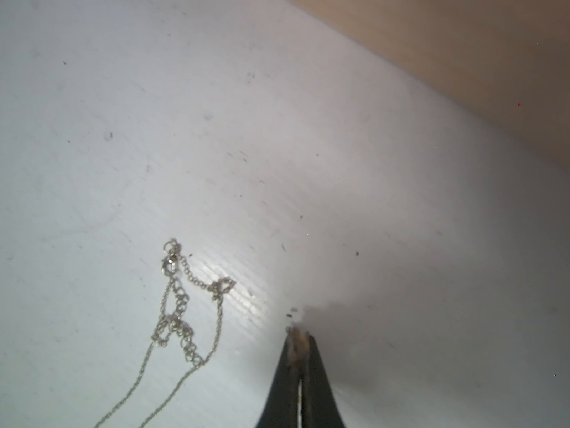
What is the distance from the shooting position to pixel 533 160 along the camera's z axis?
0.252ft

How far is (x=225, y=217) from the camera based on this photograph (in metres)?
0.098

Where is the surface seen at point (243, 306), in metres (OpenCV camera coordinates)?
(-0.017, 0.036, 0.101)

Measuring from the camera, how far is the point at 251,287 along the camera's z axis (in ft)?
0.325

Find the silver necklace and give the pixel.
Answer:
[176,325]

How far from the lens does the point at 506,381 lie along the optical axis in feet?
0.278

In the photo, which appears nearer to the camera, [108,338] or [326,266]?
[326,266]

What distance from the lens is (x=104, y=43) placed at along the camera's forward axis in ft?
0.326

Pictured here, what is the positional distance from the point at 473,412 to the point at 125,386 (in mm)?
147

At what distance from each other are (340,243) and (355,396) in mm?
59

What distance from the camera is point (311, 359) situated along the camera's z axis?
0.080m

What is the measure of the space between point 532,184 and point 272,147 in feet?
0.299

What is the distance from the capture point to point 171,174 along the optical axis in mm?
100

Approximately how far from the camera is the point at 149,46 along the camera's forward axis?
96 millimetres

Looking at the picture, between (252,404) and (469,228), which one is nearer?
(469,228)

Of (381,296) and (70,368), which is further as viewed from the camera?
(70,368)

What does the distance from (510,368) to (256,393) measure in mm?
98

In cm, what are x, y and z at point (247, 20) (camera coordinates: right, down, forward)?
(-1.4, -6.6, 8.9)
